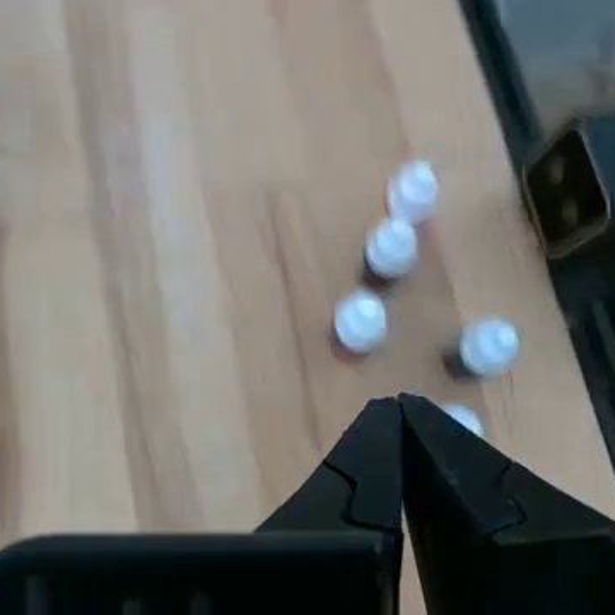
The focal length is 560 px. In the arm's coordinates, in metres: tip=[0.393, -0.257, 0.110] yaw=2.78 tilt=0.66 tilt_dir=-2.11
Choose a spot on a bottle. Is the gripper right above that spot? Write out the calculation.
Bottle: pixel (414, 185)
Where the gripper would land: (330, 446)
Gap right in the picture ≈ 0.024 m
Gap up in the picture ≈ 0.088 m
Picture right, in the arm's axes = (cos(yaw), sin(yaw)) = (cos(2.78), sin(2.78)) = (-0.935, 0.354)
Picture up, in the arm's axes = (-sin(yaw), cos(yaw)) = (-0.354, -0.935)
Move = gap right × picture right + gap up × picture up = 0.024 × (-0.935, 0.354) + 0.088 × (-0.354, -0.935) = (-0.054, -0.074) m
Goal = tip + move = (0.393, -0.257) + (-0.054, -0.074) = (0.339, -0.331) m
Length of the move = √((-0.054)² + (-0.074)²) = 0.092 m
Lined up (within 0.02 m)? 0.092 ≥ 0.02, so no
